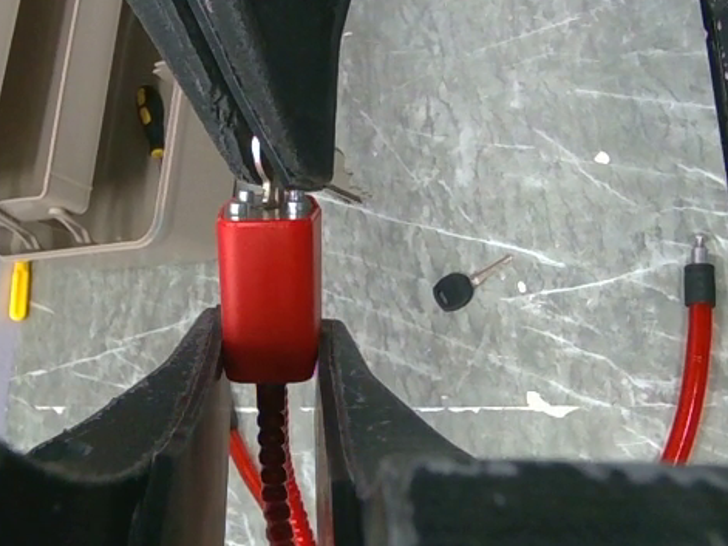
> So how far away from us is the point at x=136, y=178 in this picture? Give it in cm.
around 68.6 centimeters
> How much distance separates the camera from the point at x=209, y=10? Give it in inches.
around 4.2 inches
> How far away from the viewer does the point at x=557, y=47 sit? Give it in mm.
around 516 millimeters
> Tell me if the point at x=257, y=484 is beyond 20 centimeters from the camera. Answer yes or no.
yes
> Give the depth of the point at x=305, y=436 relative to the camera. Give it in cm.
around 53.8 centimeters
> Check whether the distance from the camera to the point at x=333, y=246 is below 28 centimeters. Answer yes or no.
no
